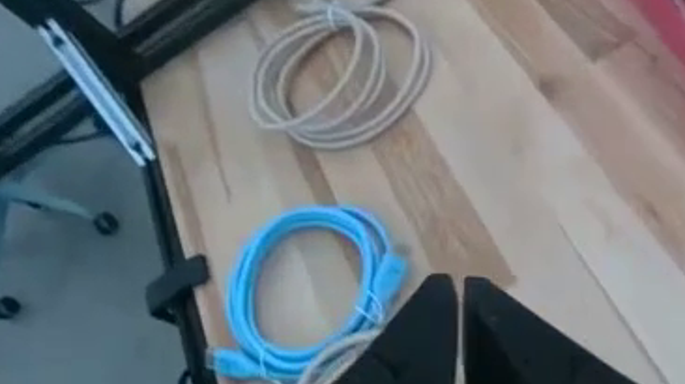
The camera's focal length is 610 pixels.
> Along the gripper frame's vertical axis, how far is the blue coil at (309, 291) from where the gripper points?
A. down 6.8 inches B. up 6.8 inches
A
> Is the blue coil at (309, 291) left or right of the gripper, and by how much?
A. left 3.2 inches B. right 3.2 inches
A
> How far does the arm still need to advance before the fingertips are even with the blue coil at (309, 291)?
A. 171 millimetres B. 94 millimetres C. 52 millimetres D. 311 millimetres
D
